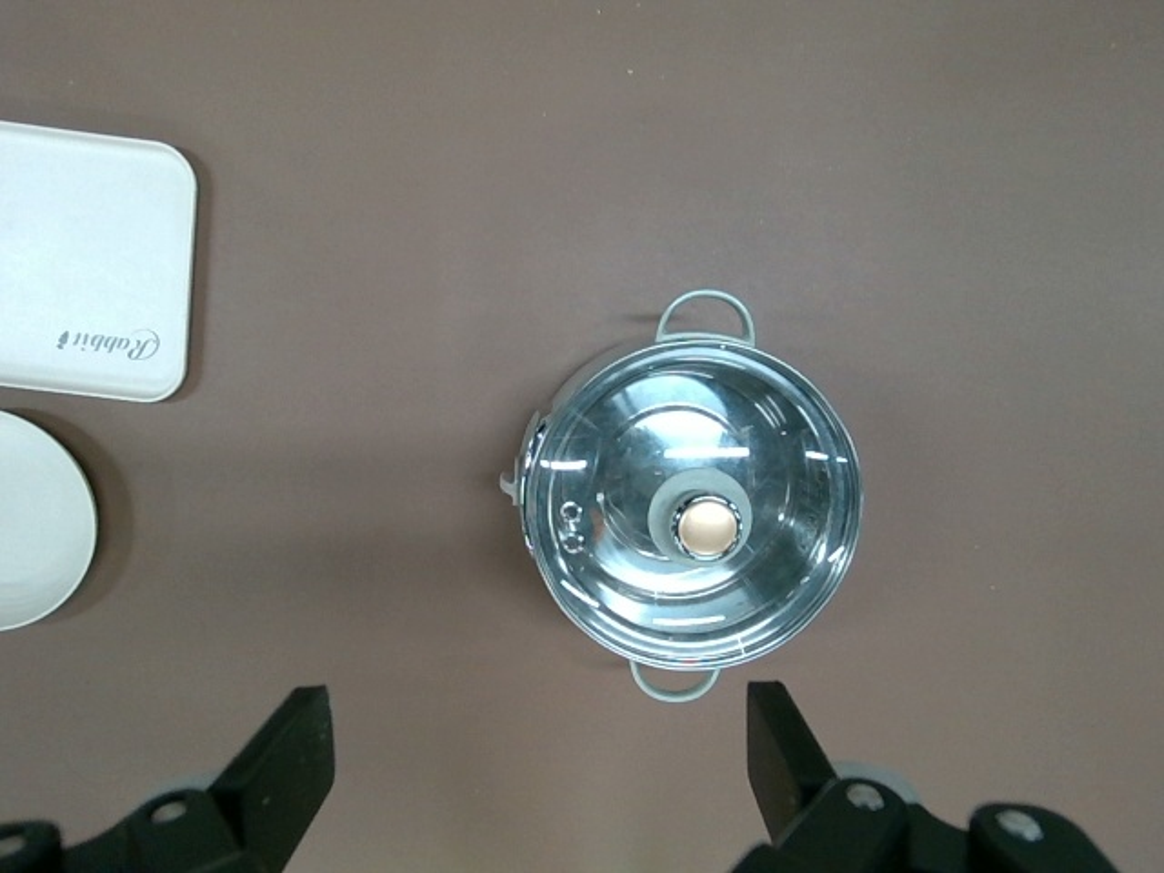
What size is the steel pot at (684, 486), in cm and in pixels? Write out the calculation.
Real size ~ 25.4 cm
Opposite edges: (589, 366), (791, 635)
Apparent size = sqrt((791 - 589)**2 + (635 - 366)**2) = 336 px
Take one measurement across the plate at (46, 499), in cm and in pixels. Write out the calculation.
Real size ~ 16.2 cm
Opposite edges: (48, 435), (48, 613)
Apparent size = 613 - 435 = 178 px
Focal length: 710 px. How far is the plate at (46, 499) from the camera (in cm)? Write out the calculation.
Distance = focal length * real size / apparent size = 710 * 16.2 / 178 = 64.6 cm
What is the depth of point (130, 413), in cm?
62.4
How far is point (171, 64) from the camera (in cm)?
59.1
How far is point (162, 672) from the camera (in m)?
0.652
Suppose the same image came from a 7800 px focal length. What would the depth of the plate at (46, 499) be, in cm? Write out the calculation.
Distance = focal length * real size / apparent size = 7800 * 16.2 / 178 = 709.9 cm
